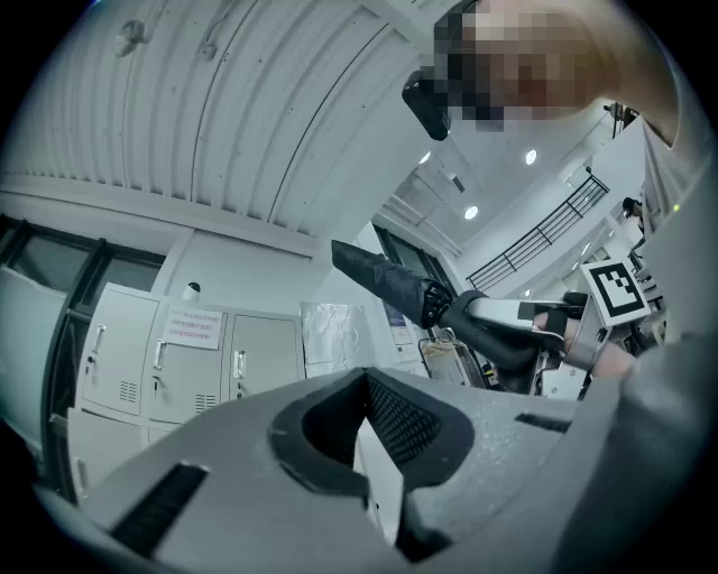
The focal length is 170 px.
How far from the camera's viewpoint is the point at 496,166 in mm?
3246

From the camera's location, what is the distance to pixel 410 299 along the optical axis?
0.208 meters

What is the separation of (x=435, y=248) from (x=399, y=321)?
156.86 inches

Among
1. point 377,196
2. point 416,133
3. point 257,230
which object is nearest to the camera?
point 416,133

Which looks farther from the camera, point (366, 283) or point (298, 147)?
point (298, 147)

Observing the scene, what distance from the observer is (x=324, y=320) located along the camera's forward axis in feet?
2.989

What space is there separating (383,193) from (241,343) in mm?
1268

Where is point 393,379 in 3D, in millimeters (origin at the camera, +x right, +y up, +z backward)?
(19, -54, -90)

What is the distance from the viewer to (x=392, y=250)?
11.868 feet

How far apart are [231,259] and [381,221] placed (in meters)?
3.382

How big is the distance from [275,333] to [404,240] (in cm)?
438.0

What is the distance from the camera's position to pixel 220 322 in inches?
21.55

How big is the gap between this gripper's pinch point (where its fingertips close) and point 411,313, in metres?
0.115

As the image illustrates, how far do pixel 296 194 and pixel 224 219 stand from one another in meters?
0.648

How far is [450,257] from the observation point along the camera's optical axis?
565.2 centimetres

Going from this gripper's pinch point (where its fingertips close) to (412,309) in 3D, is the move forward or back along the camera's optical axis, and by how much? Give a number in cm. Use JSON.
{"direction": "forward", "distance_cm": 9.5}

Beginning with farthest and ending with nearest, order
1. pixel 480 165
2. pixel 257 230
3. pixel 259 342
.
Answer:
pixel 480 165 > pixel 257 230 > pixel 259 342

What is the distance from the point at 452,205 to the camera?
4256 mm

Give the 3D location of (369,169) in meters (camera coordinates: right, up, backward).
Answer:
(0.067, 0.794, -1.024)

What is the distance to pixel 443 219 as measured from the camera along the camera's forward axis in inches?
180.81

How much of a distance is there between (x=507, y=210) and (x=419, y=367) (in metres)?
6.252

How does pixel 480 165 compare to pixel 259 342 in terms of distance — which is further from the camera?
pixel 480 165

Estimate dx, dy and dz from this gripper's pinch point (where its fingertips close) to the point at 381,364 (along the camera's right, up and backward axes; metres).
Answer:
(0.191, -0.660, -1.323)

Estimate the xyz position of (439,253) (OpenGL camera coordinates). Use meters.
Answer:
(2.609, 1.051, -5.221)

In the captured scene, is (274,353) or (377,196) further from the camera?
(377,196)

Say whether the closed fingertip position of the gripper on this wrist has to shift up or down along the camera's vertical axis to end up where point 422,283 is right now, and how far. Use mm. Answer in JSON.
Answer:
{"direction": "up", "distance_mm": 57}

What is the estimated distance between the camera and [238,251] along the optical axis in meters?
1.212
